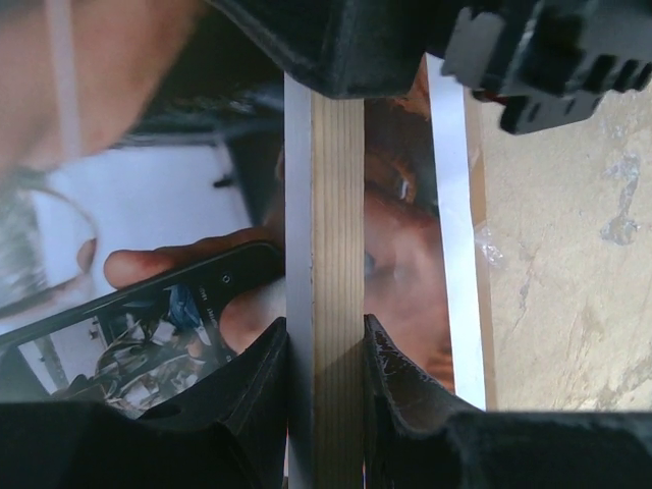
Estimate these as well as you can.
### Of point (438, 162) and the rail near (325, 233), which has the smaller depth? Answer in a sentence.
The rail near (325, 233) sits closer.

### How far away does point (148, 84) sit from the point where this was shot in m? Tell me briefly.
Roughly 0.147 m.

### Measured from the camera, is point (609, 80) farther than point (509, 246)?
nope

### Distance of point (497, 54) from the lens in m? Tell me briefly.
0.054 m.

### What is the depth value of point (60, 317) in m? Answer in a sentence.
It's 0.152 m away.

